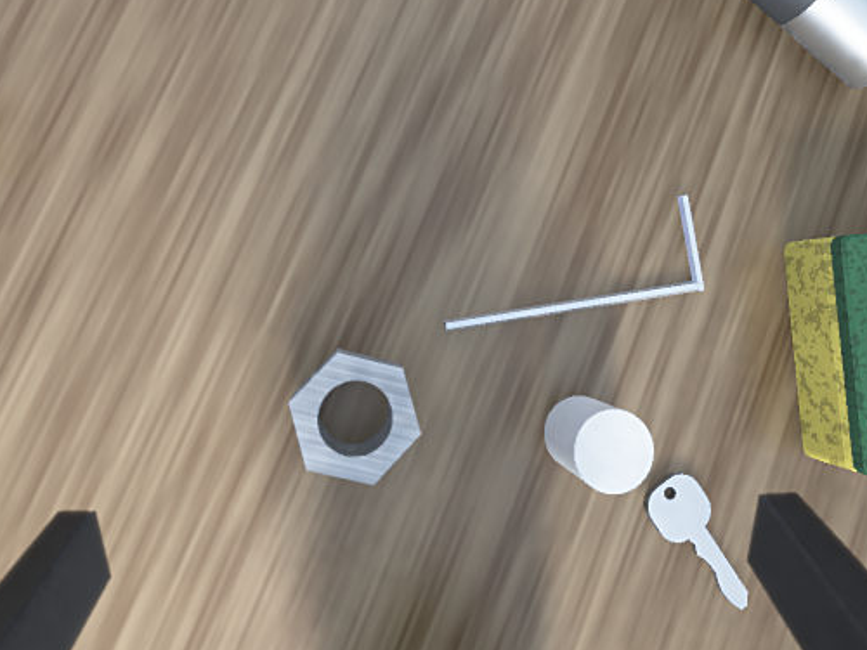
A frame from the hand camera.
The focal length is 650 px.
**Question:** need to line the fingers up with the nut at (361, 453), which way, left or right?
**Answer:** left

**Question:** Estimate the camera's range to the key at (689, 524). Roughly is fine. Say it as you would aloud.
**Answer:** two hundred millimetres

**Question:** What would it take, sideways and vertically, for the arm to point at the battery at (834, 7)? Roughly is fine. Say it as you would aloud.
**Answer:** right by one hundred twenty-seven millimetres / up by sixty-five millimetres

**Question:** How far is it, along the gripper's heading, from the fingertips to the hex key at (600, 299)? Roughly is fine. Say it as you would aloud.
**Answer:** one hundred twenty millimetres

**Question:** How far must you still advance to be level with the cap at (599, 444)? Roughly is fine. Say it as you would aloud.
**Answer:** eighty-two millimetres

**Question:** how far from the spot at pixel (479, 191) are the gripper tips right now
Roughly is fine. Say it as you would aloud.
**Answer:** one hundred thirty-four millimetres

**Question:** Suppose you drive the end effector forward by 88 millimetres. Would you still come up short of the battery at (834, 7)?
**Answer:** yes

